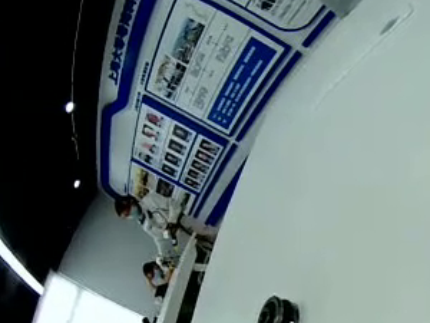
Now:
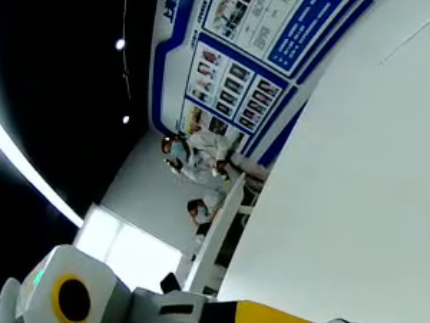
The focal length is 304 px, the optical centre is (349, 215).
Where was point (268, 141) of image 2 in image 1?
[214, 199]
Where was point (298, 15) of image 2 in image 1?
[233, 73]
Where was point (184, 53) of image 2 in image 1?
[129, 116]
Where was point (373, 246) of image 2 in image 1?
[291, 256]
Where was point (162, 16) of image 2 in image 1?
[107, 78]
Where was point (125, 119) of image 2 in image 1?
[76, 184]
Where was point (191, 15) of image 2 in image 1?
[134, 76]
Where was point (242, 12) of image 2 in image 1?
[182, 73]
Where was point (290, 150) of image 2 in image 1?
[235, 204]
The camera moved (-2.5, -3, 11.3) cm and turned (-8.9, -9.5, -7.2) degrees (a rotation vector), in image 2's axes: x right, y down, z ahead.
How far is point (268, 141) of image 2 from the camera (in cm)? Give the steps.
Match in image 1: (214, 199)
Lens distortion: too large to triangulate
Depth ≈ 362.1 cm
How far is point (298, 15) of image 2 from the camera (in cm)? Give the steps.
Match in image 1: (233, 73)
Lens distortion: too large to triangulate
Depth ≈ 201.0 cm
